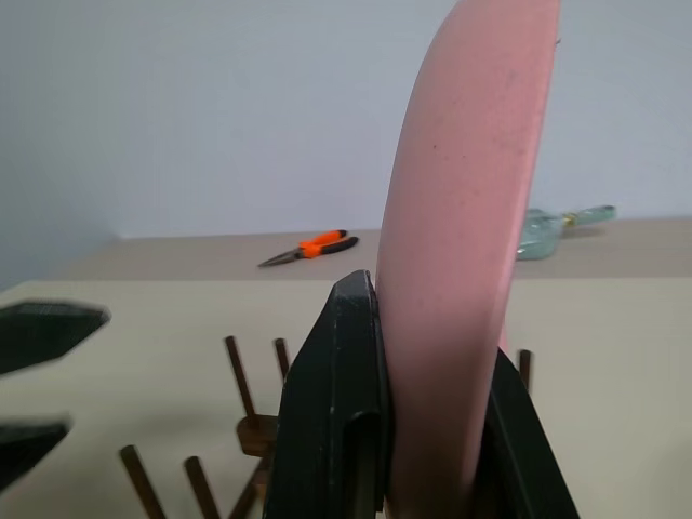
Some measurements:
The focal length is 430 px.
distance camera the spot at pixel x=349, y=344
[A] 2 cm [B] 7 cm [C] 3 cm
B
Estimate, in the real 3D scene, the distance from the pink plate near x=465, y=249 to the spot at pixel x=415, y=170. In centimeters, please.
2 cm
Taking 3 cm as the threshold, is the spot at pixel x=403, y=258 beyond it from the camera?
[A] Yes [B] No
A
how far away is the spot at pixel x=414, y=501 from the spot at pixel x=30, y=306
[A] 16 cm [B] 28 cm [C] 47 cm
A
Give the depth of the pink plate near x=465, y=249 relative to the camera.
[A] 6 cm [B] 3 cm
A
